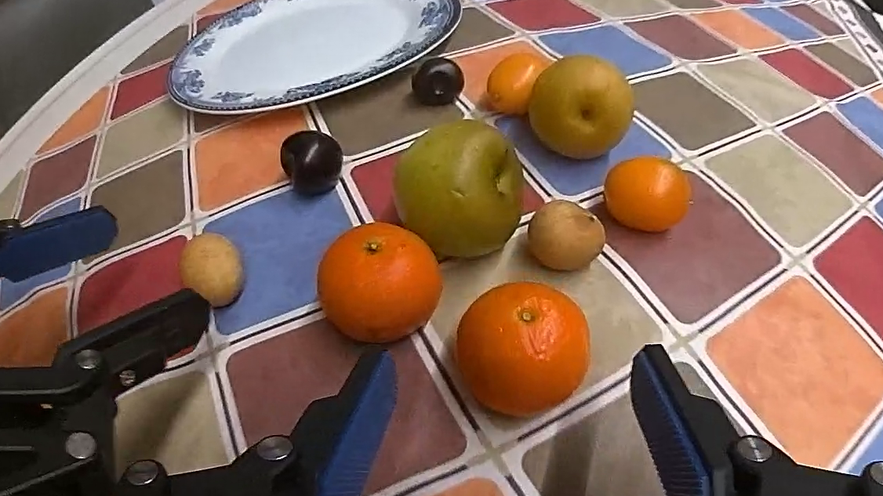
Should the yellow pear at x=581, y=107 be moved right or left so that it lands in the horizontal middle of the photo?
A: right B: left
B: left

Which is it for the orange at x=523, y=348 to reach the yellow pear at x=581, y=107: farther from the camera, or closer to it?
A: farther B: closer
A: farther

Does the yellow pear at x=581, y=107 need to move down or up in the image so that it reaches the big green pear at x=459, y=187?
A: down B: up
A: down

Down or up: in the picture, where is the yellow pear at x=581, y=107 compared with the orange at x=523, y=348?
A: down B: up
B: up

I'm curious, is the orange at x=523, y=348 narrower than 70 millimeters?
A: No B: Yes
B: Yes

